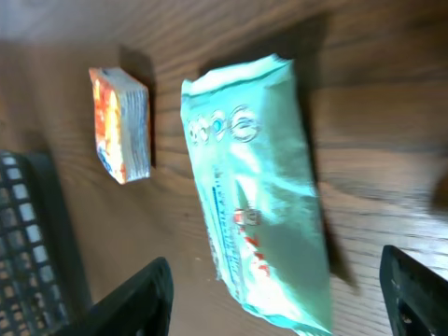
Give the lateral move that would center the gripper on the green packet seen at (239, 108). [centimetres] Don't use digits.

One centimetre left

Up-down offset from the TCP line to the green packet, per the wrist camera? [centimetres] Don't use digits.

Four centimetres up

